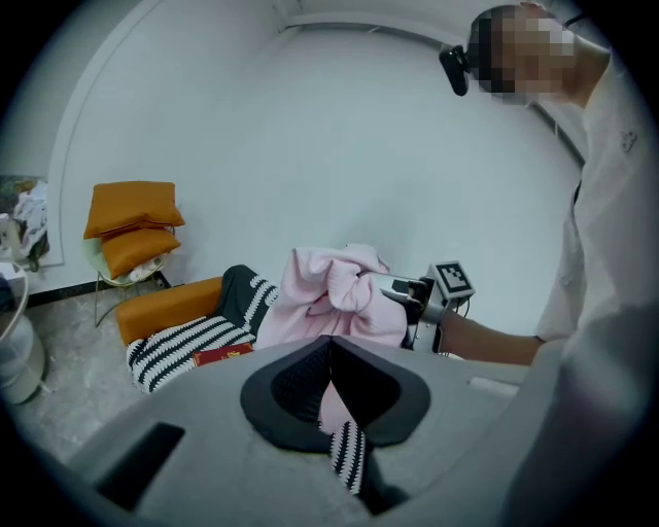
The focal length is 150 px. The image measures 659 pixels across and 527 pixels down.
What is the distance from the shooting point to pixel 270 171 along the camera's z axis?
0.771m

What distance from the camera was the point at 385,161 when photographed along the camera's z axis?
0.661m

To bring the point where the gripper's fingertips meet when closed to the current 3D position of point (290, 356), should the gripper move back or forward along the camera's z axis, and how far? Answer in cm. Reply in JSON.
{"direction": "back", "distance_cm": 3.5}

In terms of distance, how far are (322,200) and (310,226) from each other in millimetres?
146

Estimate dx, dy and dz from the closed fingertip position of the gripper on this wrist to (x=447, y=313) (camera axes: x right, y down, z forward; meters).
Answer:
(0.174, 0.026, 0.090)

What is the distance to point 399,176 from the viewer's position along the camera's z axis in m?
0.657

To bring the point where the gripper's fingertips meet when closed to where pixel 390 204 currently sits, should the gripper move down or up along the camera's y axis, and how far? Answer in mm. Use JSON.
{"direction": "up", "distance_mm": 323}

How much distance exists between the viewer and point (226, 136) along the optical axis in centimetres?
79.8

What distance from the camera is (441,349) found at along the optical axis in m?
0.192

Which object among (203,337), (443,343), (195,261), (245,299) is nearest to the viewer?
(443,343)

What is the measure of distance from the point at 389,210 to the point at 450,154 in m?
0.478

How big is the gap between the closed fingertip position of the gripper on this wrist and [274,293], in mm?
756

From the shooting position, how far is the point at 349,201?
2.329ft

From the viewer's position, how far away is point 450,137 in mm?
576

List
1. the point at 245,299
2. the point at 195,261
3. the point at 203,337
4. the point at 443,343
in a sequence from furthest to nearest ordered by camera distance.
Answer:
the point at 195,261 → the point at 245,299 → the point at 203,337 → the point at 443,343

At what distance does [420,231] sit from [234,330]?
108.2cm

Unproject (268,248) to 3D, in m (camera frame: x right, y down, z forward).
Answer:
(-0.336, -0.073, 0.817)

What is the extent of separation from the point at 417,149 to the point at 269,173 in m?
0.800

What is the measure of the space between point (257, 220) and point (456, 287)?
2.950 feet

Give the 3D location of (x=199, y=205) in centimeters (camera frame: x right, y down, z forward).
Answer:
(-93.4, -40.6, 88.8)

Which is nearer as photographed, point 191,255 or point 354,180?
point 354,180

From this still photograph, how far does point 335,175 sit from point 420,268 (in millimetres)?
610

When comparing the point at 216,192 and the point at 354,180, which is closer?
the point at 354,180

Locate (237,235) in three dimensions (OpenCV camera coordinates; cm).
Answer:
(-55.5, -16.1, 85.1)

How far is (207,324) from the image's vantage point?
0.658m

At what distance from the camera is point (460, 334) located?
181 mm

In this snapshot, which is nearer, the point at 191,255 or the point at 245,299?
the point at 245,299
